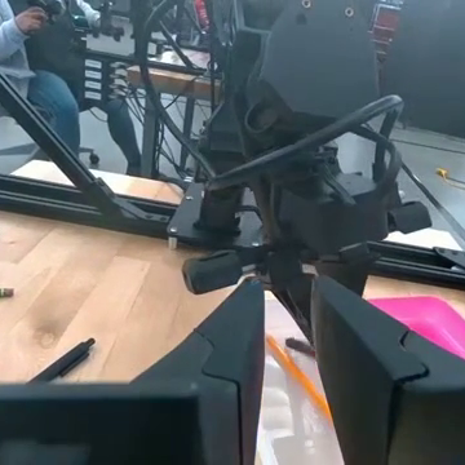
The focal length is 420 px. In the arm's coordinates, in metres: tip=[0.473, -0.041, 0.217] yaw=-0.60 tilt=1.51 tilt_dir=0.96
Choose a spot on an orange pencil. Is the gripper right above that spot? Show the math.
Orange pencil: pixel (280, 354)
Going straight down, the gripper lands: below the image
Gap right in the image ≈ 0.055 m
Gap up in the image ≈ 0.229 m
Image right, in the arm's axes = (cos(yaw), sin(yaw)) = (cos(-0.60), sin(-0.60)) = (0.825, -0.565)
Image up, in the arm's axes = (-sin(yaw), cos(yaw)) = (0.565, 0.825)
Move = gap right * image right + gap up * image up = 0.055 * (0.825, -0.565) + 0.229 * (0.565, 0.825) = (0.175, 0.158) m
New position = tip + move = (0.473, -0.041) + (0.175, 0.158) = (0.648, 0.117) m
Length of the move = sqrt(0.175^2 + 0.158^2) = 0.236 m
Lined up (within 0.02 m)? 0.236 >= 0.02, so no
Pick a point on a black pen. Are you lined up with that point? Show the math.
Black pen: pixel (76, 355)
Going straight down, the gripper lands: below the image
Gap right in the image ≈ -0.126 m
Gap up in the image ≈ 0.189 m
Image right, in the arm's axes = (cos(yaw), sin(yaw)) = (cos(-0.60), sin(-0.60)) = (0.825, -0.565)
Image up, in the arm's axes = (-sin(yaw), cos(yaw)) = (0.565, 0.825)
Move = gap right * image right + gap up * image up = -0.126 * (0.825, -0.565) + 0.189 * (0.565, 0.825) = (0.003, 0.227) m
New position = tip + move = (0.473, -0.041) + (0.003, 0.227) = (0.476, 0.186) m
Length of the move = sqrt(0.003^2 + 0.227^2) = 0.227 m
Lined up (within 0.02 m)? 0.227 >= 0.02, so no
